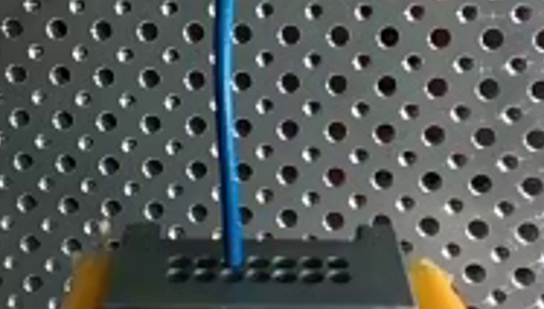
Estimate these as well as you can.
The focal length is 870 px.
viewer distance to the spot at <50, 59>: 375mm
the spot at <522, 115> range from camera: 354mm
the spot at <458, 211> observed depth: 370mm
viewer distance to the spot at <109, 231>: 395mm
